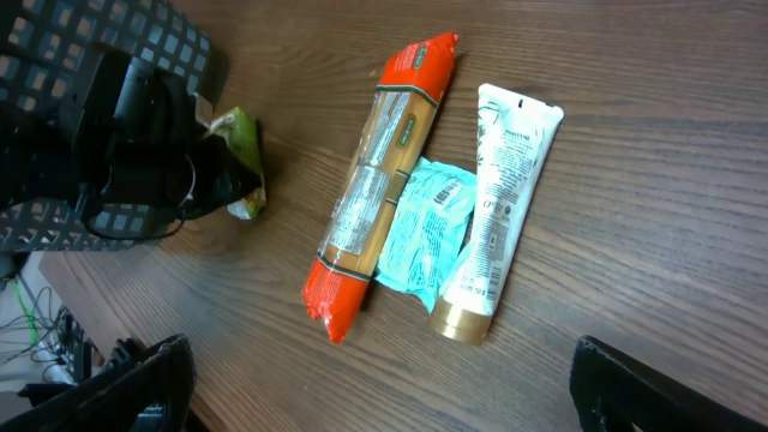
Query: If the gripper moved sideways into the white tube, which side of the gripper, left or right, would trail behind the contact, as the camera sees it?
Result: Left.
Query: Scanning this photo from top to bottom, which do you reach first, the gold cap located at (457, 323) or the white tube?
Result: The white tube.
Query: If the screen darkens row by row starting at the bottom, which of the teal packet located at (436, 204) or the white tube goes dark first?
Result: The teal packet.
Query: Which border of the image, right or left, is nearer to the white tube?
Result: Right.
